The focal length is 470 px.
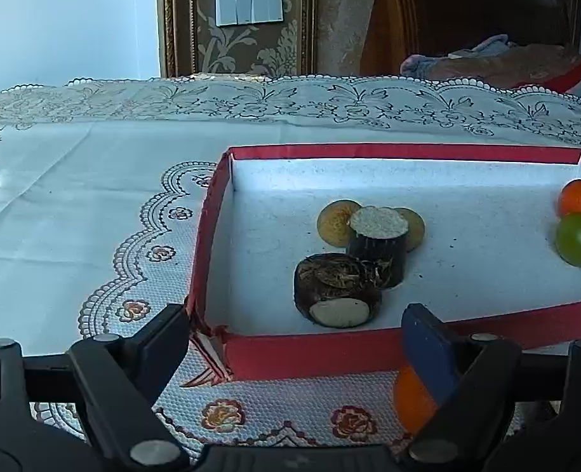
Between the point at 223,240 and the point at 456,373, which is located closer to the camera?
the point at 456,373

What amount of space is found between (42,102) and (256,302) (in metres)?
0.510

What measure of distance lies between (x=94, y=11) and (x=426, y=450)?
35.66 inches

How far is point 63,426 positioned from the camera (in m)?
0.166

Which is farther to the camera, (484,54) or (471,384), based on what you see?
(484,54)

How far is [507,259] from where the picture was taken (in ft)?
0.906

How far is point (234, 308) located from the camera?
23.7 centimetres

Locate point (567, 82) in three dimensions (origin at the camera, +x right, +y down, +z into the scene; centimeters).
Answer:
(92.5, -49.5, 132.9)

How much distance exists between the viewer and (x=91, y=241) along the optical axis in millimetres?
287

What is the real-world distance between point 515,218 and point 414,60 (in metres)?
0.962

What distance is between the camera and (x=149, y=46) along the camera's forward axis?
82.8cm

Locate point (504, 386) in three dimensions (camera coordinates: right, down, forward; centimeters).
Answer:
(4.0, 2.9, 8.0)

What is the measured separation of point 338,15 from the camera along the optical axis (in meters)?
1.161

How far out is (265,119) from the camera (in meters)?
0.501

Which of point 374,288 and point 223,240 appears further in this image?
point 223,240

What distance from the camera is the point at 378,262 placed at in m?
0.243

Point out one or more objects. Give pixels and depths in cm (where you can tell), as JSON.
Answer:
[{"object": "red-rimmed white tray", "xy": [313, 351], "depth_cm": 18.1}, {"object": "lace tablecloth", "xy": [14, 220]}]

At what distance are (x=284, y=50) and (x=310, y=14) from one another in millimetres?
115
